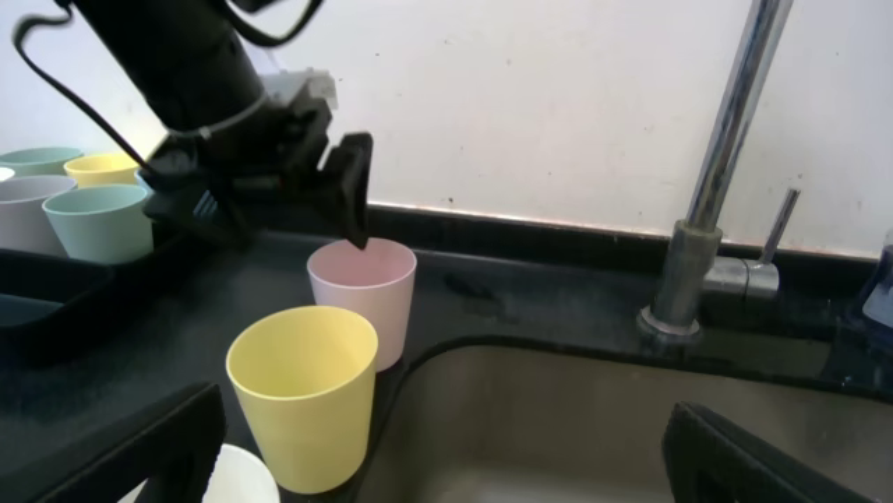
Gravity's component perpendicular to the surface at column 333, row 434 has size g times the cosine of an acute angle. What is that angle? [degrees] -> About 84 deg
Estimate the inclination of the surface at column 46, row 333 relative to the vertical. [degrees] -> About 9 deg
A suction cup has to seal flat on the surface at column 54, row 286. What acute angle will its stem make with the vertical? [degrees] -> About 89 deg
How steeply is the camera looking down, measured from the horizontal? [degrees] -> About 28 deg
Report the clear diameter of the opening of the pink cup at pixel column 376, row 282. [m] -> About 0.066 m
